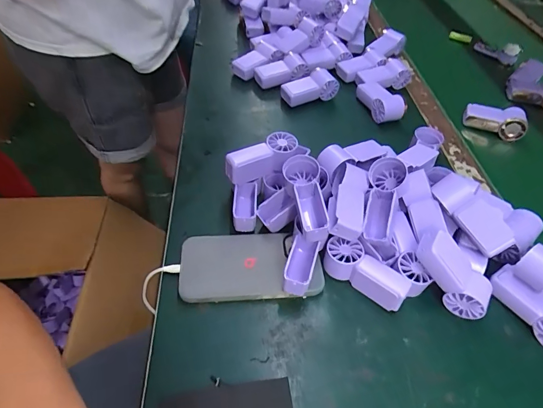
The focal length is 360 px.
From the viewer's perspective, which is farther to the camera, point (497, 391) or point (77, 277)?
point (77, 277)

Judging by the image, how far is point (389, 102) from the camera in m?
0.56

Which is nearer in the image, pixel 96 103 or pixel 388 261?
pixel 388 261

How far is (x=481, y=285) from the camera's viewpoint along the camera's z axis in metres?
0.37

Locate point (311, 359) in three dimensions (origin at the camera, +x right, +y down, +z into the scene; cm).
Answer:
(3.8, 14.6, 33.7)

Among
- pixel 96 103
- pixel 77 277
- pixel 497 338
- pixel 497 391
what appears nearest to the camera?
pixel 497 391

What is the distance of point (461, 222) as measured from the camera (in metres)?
0.39

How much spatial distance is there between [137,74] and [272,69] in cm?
23.7

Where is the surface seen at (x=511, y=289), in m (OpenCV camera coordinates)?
(0.254, 0.090, 0.379)

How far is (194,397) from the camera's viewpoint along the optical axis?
12.13 inches

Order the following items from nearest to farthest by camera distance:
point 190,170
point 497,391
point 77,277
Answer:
point 497,391
point 190,170
point 77,277

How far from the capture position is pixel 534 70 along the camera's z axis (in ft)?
2.46

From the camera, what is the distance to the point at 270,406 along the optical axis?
0.995 feet

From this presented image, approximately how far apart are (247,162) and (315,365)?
0.23 m

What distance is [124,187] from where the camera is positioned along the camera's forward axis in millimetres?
919

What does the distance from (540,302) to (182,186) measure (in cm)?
42.1

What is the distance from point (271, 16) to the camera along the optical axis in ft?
2.47

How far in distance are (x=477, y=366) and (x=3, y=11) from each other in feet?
2.42

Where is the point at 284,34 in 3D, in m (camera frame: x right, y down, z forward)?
(0.026, -0.351, 0.745)

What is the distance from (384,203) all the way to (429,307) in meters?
0.12

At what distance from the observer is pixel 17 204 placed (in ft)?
2.57

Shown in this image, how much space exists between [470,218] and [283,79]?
394 mm

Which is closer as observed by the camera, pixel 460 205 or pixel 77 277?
pixel 460 205
